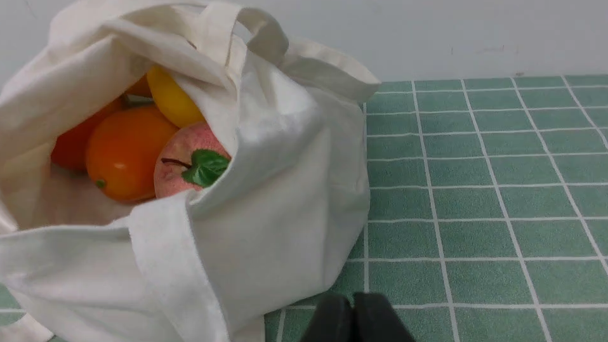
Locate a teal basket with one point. I don't see the teal basket anywhere in the frame.
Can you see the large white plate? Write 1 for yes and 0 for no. 0
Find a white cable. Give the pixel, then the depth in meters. I don't see a white cable.
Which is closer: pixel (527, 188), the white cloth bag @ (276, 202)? Pretty sure it's the white cloth bag @ (276, 202).
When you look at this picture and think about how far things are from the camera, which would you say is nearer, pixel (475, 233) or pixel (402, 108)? Pixel (475, 233).
